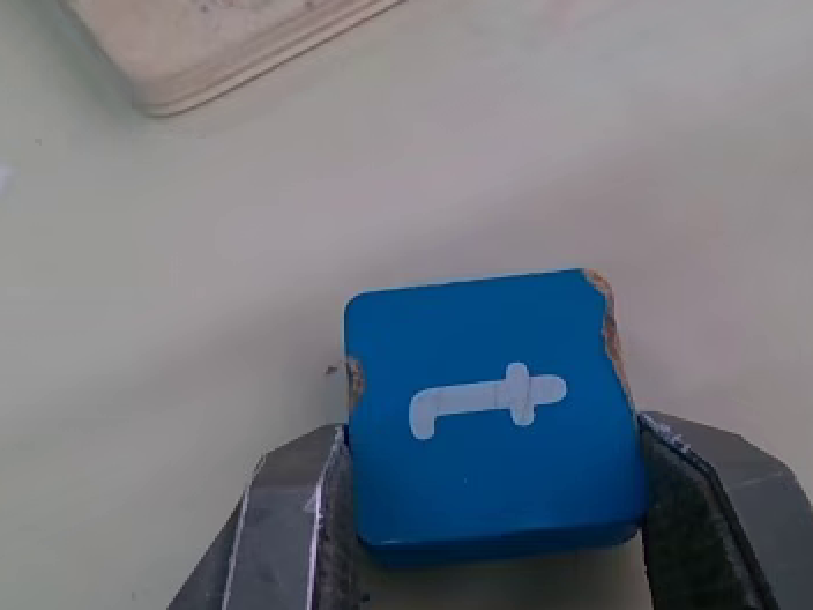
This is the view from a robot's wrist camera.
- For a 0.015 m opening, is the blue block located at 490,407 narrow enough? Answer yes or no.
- No.
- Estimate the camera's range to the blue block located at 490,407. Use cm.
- 9.9 cm.
